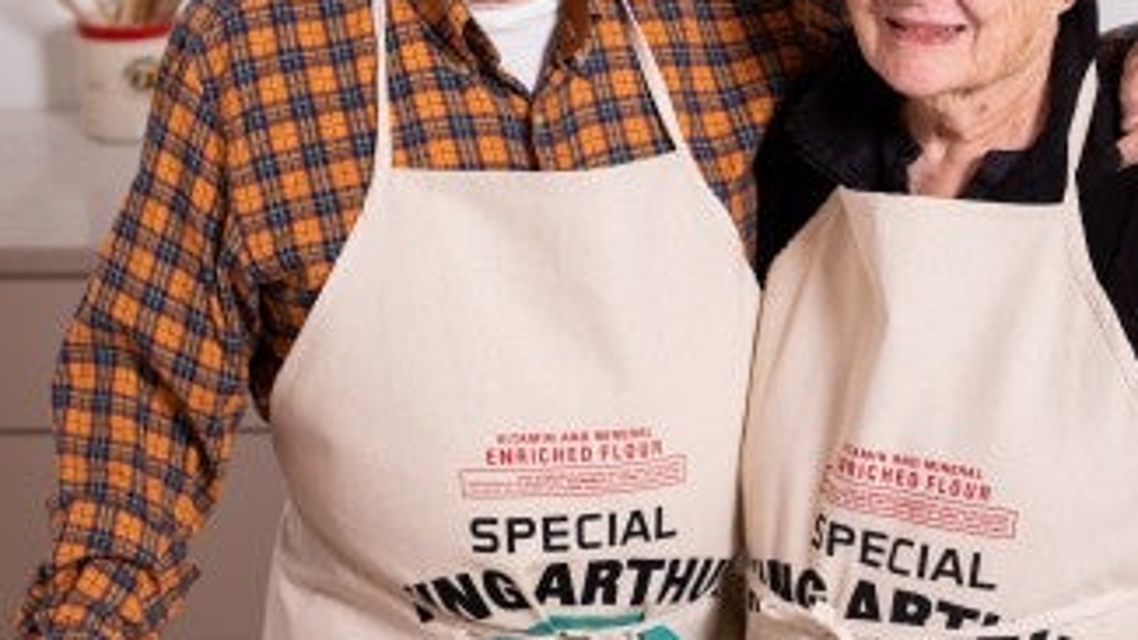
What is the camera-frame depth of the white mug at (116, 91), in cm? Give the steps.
Edge pixels: (122, 26), (122, 145)
Actual span across the view ≈ 14.2 cm
Apparent span = 145 − 26 = 119 px
Focal length ≈ 3080 px
Depth = focal length × actual span / apparent span = 3080 × 14.2 / 119 = 367.5 cm
